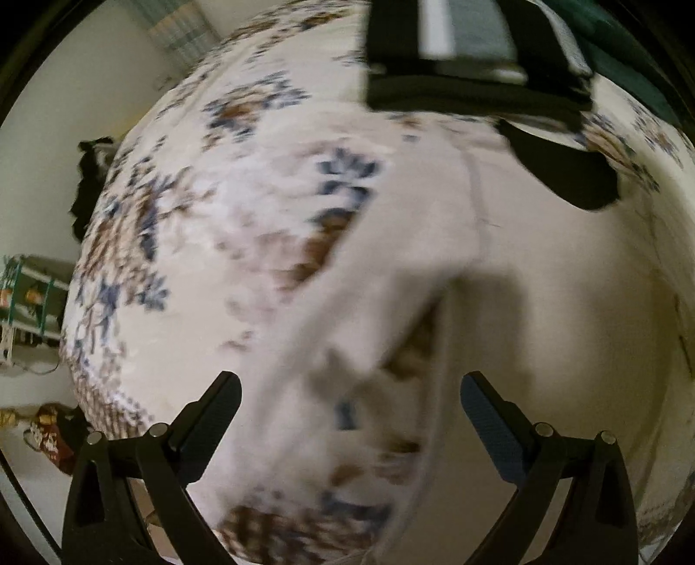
**Question:** For the log: distance between the surface at (426,98) and the surface at (501,248)?
**Answer:** That's roughly 18.1 cm.

**Question:** Can you estimate how far the surface at (546,128) is from the surface at (215,187)?
**Answer:** It comes to 41.0 cm.

**Question:** So how far away from us is the surface at (426,98) in this picture?
**Answer:** Depth: 22.3 cm.

**Question:** What is the distance between the camera and the surface at (546,128)?
**Answer:** Estimated at 20.6 cm.

